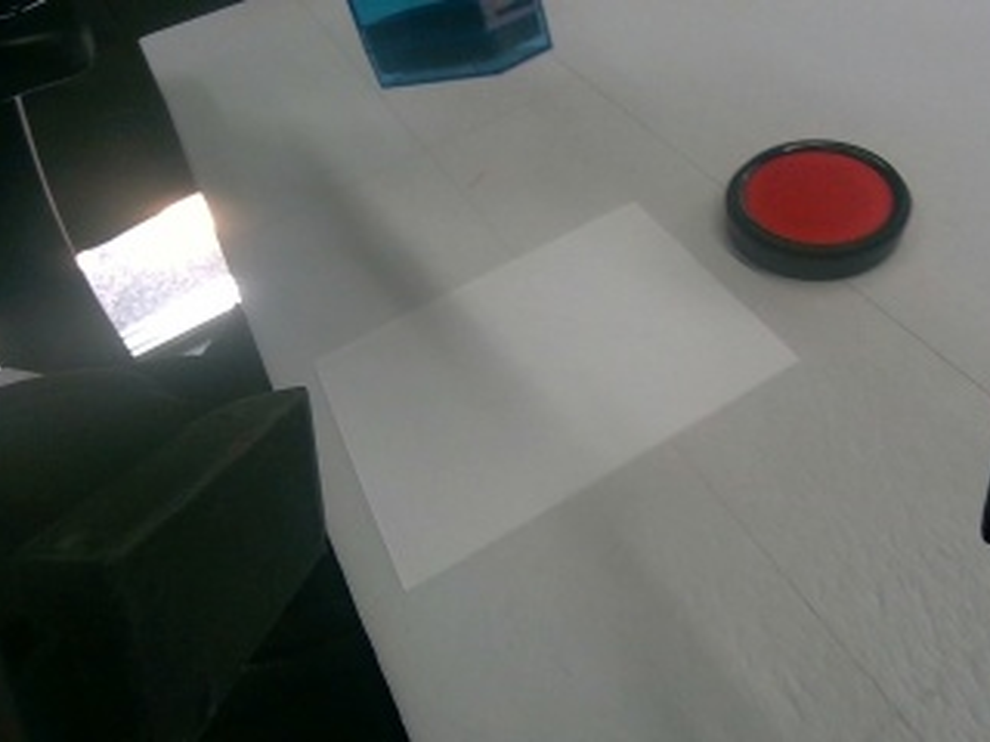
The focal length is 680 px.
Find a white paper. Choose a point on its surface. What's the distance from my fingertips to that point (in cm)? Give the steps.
Where the fingertips would meet: pixel (642, 409), depth ≈ 11.2 cm
White paper: pixel (549, 372), depth ≈ 24.0 cm
Ahead = object depth - fingertip depth = 24.0 - 11.2 = 12.8 cm
Right of the fingertips ≈ -2.3 cm
Down from the fingertips ≈ -0.6 cm
Straight-line distance = √(ahead² + right² + down²) = √(12.8² + (-2.3)² + (-0.6)²) = 13.0 cm
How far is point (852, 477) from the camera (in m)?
0.202
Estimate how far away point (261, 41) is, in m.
0.420
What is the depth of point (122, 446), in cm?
24.3
